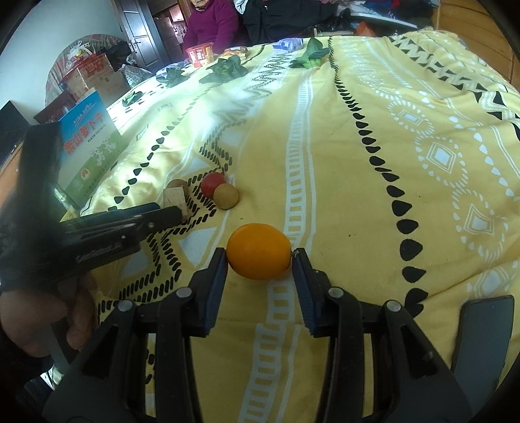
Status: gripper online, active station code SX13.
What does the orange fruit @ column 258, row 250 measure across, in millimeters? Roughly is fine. 36mm
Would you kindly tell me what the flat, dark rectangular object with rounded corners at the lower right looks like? It looks like a smartphone lying on the cloth.
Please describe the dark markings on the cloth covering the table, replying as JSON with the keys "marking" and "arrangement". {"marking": "dark leaf-like shapes", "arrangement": "in rows or lines"}
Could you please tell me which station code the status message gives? SX13
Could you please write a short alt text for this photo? A black gripper is at an orange fruit above a table covered with a patterned yellow cloth.
